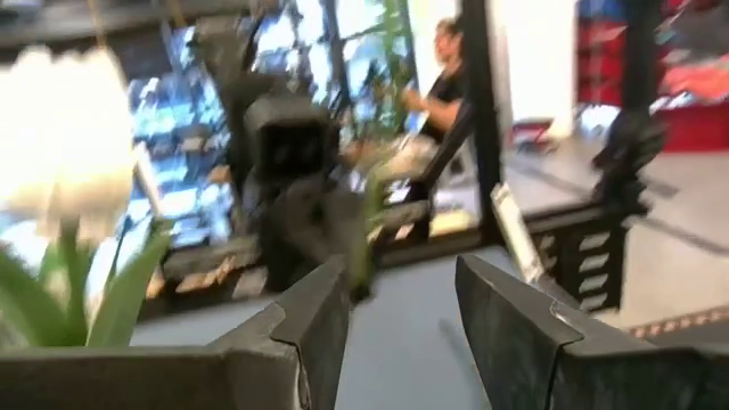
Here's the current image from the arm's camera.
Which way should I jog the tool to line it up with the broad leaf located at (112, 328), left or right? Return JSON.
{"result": "left"}
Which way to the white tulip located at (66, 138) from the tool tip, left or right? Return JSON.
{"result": "left"}
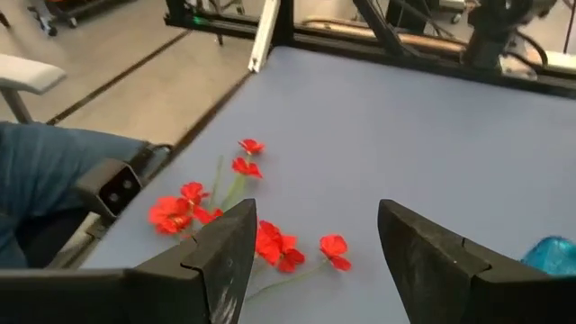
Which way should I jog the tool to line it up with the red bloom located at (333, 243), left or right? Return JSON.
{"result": "right"}
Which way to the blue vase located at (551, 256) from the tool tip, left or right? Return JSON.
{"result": "right"}
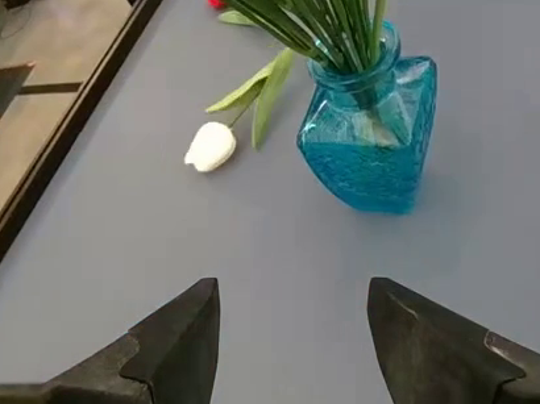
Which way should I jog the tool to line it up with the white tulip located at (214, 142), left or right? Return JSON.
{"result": "left"}
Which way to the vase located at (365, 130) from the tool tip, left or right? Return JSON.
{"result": "right"}
